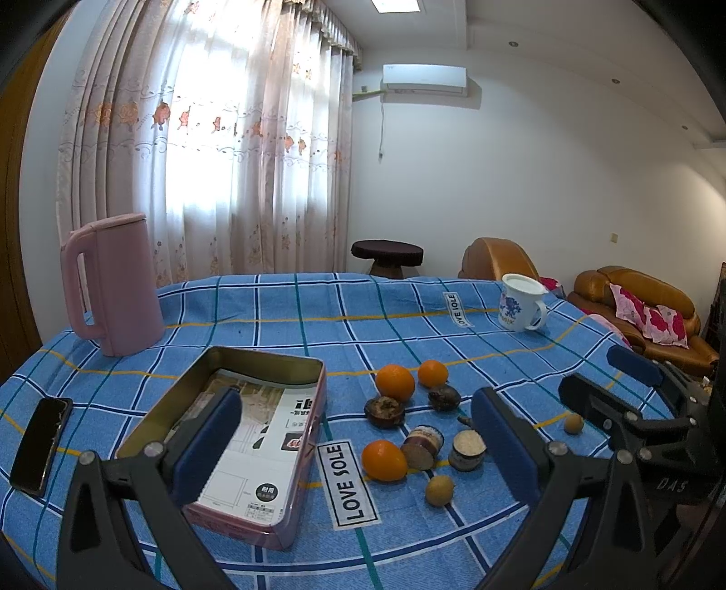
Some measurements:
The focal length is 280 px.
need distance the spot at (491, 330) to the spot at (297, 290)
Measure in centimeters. 39
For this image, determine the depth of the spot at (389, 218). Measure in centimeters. 259
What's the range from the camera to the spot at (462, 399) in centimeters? 32
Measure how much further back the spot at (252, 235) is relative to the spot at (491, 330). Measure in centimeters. 90
